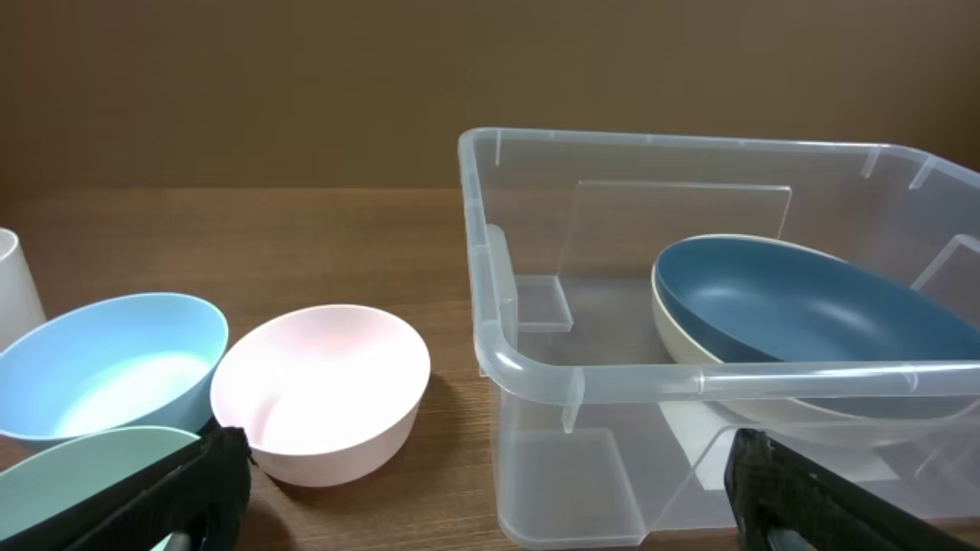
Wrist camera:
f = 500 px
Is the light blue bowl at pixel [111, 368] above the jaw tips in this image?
yes
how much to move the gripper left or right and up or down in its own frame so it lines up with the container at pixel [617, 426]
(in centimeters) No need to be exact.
right by 5 cm, then down by 6 cm
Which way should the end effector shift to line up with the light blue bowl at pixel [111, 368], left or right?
left
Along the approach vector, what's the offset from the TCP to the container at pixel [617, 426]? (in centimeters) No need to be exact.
7 cm
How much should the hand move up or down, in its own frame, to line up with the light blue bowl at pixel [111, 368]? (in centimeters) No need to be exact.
down by 13 cm
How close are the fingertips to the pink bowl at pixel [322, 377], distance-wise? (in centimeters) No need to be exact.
26 cm
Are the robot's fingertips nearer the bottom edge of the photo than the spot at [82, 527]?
no
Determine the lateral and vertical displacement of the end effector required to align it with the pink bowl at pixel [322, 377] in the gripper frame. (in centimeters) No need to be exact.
left by 11 cm, then down by 13 cm
